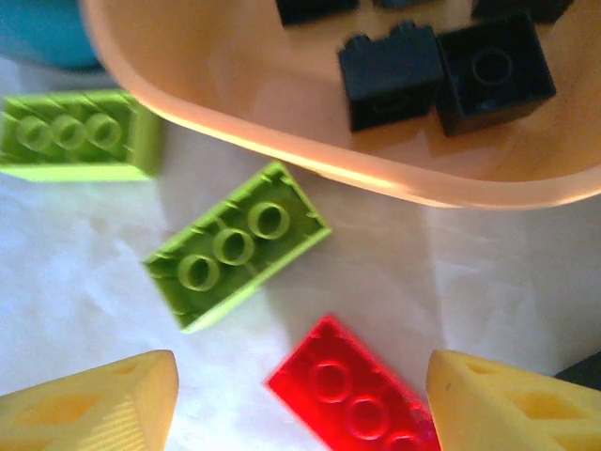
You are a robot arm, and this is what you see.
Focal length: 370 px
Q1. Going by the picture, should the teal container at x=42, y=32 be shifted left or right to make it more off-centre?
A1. left

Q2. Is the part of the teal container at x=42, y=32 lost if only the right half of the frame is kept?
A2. yes

